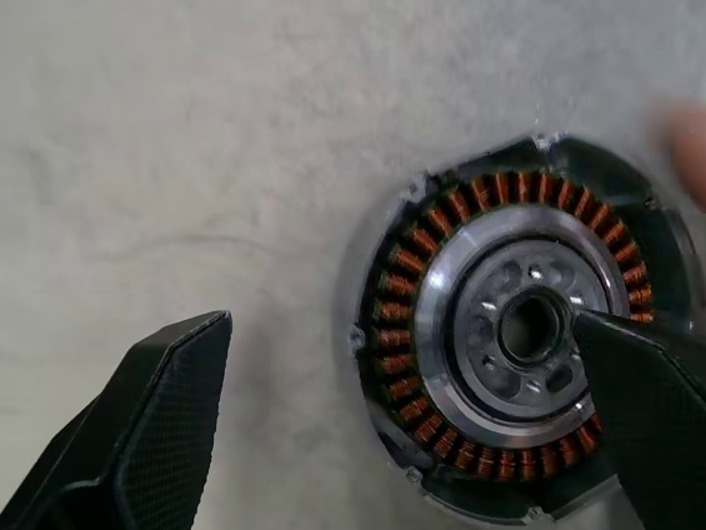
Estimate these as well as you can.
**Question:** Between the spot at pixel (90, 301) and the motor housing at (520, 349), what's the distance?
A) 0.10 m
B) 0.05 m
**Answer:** A

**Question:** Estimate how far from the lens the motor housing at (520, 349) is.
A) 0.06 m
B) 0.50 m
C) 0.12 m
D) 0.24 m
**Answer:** C

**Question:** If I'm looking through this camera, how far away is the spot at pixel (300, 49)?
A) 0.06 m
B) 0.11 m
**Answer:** B

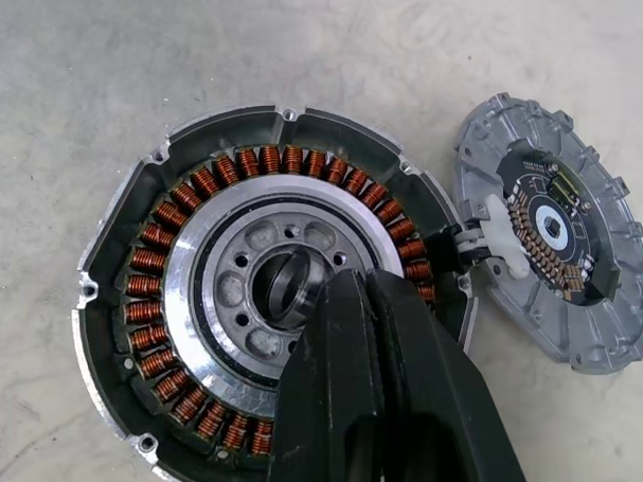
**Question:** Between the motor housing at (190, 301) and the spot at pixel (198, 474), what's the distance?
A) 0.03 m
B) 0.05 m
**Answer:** A

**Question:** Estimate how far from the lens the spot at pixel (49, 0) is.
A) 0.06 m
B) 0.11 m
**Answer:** B

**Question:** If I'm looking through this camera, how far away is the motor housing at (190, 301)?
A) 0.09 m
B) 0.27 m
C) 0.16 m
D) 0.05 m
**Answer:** A

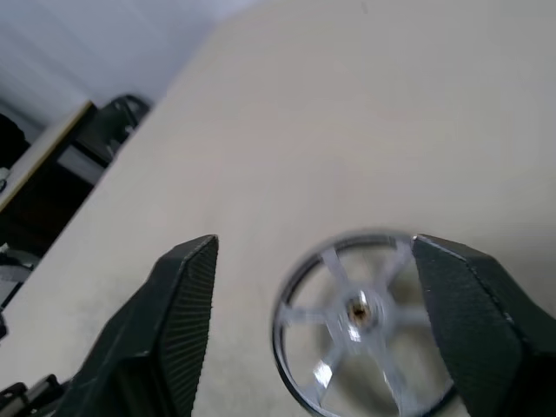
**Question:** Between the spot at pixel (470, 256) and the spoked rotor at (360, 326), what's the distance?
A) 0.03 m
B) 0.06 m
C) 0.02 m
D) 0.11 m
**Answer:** B

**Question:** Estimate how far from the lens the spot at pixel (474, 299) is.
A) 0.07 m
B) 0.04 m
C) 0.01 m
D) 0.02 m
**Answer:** A

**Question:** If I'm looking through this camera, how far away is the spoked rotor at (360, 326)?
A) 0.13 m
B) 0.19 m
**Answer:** A

